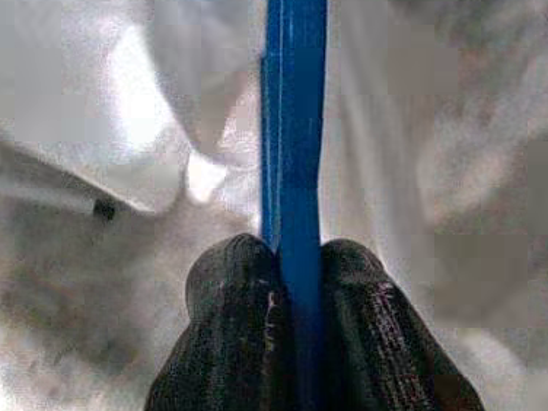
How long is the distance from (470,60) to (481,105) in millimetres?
88

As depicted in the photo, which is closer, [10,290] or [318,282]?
[318,282]

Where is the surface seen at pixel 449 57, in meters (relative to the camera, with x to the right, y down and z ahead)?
(0.264, -0.221, 0.921)

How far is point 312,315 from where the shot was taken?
7.6 cm

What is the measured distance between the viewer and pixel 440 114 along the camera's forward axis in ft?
2.844

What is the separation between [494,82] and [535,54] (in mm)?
77

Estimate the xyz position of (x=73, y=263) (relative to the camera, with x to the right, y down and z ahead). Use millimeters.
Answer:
(-292, 84, 840)

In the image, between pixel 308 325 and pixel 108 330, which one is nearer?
pixel 308 325

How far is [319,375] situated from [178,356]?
0.018m

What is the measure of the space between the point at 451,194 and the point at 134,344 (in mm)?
459

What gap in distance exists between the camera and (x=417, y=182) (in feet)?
2.651

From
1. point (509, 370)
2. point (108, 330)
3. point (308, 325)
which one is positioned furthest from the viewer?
point (108, 330)

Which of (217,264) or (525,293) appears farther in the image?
(525,293)

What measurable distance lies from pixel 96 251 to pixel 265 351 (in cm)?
82.4

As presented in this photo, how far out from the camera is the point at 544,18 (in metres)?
0.929

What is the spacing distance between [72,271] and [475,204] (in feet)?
1.846

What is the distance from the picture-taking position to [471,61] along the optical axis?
908 millimetres

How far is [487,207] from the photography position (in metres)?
0.772

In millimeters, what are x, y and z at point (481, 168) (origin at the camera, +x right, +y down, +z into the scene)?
(277, -48, 807)

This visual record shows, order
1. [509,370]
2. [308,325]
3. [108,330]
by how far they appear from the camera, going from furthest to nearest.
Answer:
[108,330] → [509,370] → [308,325]

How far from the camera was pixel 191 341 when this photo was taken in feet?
0.222

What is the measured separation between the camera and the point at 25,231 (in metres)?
0.890

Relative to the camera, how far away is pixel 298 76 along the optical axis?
8.3cm
